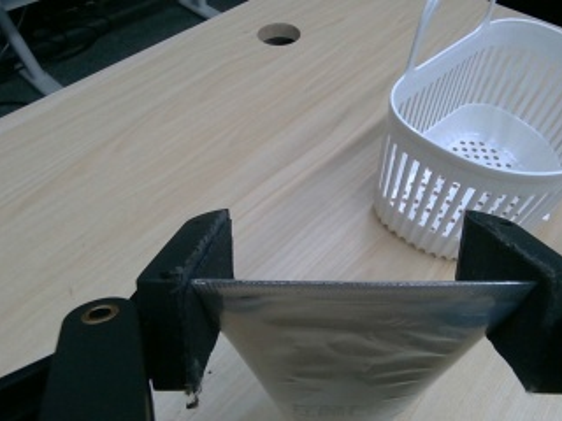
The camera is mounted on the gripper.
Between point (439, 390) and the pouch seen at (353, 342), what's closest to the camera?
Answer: the pouch seen at (353, 342)
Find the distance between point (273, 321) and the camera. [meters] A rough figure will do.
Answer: about 0.07 m
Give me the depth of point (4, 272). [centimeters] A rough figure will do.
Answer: about 27 cm
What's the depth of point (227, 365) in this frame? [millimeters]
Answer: about 227 mm
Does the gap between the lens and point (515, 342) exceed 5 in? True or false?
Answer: false
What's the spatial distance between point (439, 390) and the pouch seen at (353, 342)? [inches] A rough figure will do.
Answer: about 7 in
